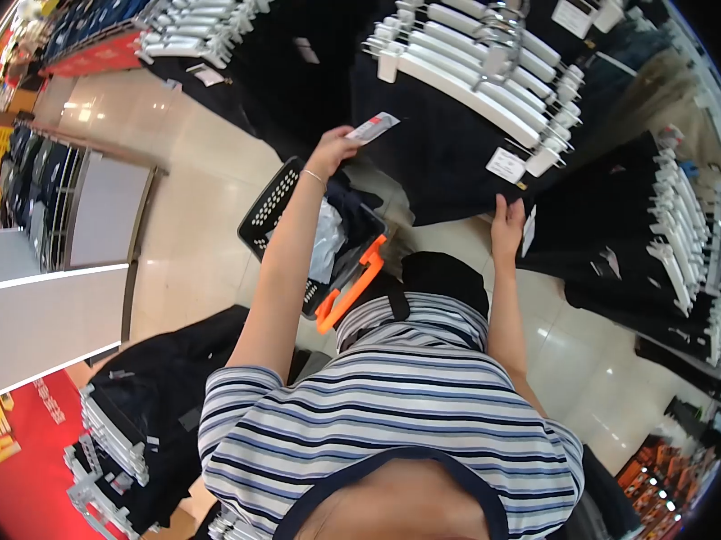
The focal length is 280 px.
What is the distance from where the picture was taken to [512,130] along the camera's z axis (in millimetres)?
274

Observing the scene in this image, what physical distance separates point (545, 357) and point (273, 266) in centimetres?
193.1

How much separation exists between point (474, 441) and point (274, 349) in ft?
0.758

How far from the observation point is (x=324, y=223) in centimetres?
111.6

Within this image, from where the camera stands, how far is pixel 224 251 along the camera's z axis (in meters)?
1.669

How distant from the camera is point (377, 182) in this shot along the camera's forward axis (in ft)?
4.613

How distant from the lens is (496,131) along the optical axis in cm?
29.3

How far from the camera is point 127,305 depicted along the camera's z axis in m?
1.668

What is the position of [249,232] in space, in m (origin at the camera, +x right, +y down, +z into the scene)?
(-0.427, -0.146, 1.002)

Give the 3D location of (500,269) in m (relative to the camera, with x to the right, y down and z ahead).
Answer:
(0.238, 0.000, 0.429)

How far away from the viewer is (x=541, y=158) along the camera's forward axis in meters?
0.284

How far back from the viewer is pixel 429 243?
4.525 feet

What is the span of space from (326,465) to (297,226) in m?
0.333

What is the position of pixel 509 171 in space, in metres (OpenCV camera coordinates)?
(0.211, -0.138, 0.333)

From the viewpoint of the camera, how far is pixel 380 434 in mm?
196
